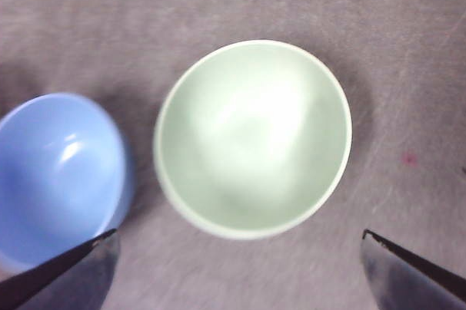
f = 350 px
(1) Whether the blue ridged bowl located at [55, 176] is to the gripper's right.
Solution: No.
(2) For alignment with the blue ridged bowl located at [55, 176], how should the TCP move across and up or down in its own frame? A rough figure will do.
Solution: Left by 0.17 m / down by 0.05 m.
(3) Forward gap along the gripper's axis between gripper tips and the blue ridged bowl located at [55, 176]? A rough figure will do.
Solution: 0.19 m.
